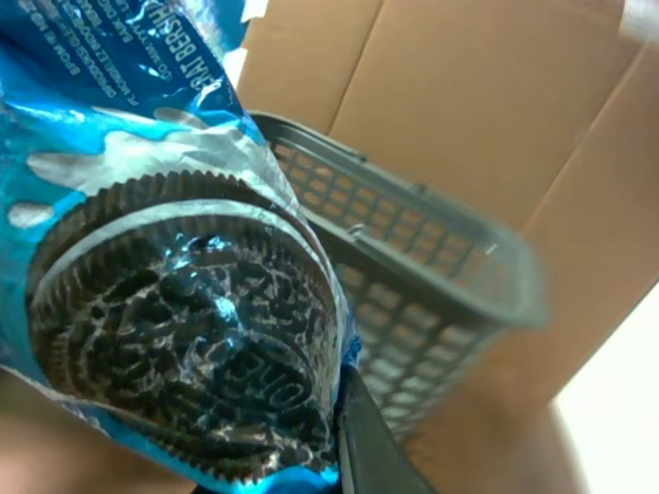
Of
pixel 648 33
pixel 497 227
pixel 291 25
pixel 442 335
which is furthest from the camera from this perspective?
pixel 291 25

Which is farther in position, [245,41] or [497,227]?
[245,41]

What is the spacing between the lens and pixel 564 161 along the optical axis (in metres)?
0.728

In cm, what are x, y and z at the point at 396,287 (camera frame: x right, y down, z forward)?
(5.6, 3.5, 38.6)

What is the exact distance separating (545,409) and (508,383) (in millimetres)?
71

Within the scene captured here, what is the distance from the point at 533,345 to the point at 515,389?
0.087 metres

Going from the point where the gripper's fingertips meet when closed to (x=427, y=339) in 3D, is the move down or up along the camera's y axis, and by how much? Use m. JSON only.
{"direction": "down", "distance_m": 0.047}

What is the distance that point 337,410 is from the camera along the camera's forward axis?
0.075m

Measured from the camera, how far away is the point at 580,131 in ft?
2.327

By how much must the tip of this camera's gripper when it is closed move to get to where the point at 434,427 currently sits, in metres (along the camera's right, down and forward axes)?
(0.156, 0.225, 0.556)

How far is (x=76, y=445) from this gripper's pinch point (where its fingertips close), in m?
0.419

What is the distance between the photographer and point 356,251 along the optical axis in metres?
0.382

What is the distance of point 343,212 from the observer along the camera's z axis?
68.2 centimetres

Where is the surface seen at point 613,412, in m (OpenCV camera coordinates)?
(0.432, 0.253, 0.708)

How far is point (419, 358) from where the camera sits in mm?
412

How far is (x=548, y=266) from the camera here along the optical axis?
30.88 inches

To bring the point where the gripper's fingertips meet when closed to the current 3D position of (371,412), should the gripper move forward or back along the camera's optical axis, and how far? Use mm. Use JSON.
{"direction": "back", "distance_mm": 22}

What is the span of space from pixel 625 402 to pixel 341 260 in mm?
569

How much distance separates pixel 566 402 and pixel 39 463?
2.740 ft

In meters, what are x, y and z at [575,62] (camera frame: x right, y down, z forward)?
(0.365, -0.275, 0.683)

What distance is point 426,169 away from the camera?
0.785 meters

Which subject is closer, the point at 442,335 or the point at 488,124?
the point at 442,335

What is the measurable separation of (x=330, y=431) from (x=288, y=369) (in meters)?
0.012

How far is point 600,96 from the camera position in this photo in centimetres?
68.9

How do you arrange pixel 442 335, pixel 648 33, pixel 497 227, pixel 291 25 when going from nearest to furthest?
pixel 442 335 < pixel 497 227 < pixel 648 33 < pixel 291 25

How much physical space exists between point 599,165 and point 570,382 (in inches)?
15.49

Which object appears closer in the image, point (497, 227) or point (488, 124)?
point (497, 227)
